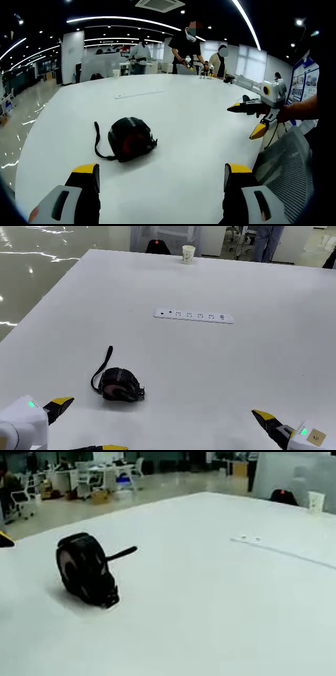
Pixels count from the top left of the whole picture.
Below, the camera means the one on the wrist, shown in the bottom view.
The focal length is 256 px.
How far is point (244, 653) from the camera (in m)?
0.23
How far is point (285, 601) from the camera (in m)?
0.31
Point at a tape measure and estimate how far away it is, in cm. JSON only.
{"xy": [86, 569], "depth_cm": 32.0}
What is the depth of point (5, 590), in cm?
38.1
